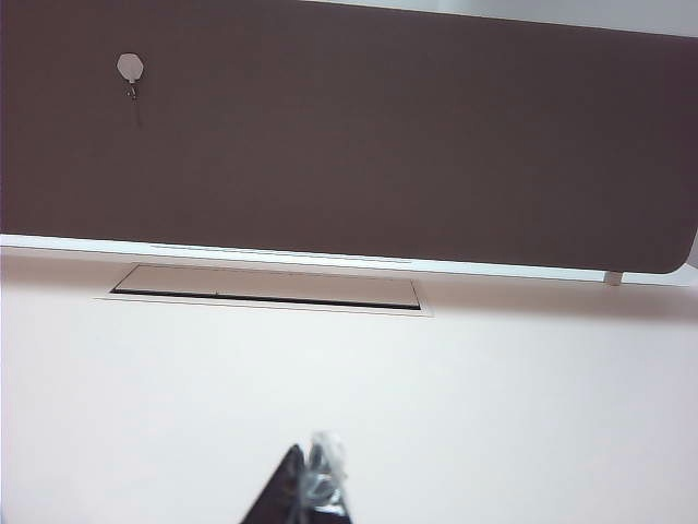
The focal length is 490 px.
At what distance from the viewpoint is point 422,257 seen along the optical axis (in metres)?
0.719

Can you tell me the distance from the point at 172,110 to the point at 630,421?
60.7 centimetres

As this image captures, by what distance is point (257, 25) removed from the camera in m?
0.600

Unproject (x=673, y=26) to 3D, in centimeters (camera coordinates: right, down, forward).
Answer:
(46.2, -33.9, 71.8)

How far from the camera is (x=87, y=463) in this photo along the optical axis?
1.104ft

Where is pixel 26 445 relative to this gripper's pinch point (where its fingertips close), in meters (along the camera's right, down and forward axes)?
(-0.221, 0.093, 0.251)

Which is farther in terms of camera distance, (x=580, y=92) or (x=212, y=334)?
(x=580, y=92)

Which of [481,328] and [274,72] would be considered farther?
[274,72]

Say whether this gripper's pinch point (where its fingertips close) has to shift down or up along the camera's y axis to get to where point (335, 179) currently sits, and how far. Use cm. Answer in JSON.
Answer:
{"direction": "up", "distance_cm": 14.7}

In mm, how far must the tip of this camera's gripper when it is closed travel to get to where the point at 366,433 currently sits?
308

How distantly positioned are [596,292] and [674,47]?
1.086 feet

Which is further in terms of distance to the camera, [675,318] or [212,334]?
[675,318]

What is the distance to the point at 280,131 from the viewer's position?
0.646 m

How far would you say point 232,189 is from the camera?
0.672 metres

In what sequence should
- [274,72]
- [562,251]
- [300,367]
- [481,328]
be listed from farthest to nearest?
[562,251], [274,72], [481,328], [300,367]

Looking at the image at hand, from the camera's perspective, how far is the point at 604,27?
2.258 feet

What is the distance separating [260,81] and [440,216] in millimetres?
298

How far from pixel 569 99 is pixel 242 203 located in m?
0.452

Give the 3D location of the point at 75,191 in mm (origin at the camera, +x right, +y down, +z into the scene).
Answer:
(-373, -91, 665)

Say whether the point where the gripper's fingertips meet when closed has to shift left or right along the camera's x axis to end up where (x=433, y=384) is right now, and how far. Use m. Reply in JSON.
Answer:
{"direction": "right", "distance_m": 0.081}

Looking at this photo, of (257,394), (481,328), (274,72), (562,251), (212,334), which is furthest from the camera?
(562,251)

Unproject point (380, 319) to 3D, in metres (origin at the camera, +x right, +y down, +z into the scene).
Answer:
(0.029, 0.069, 0.578)

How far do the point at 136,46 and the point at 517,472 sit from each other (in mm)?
612

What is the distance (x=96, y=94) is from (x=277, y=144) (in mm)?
229

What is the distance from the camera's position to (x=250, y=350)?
0.490 m

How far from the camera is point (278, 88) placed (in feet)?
2.055

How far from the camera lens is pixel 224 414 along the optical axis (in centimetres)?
39.6
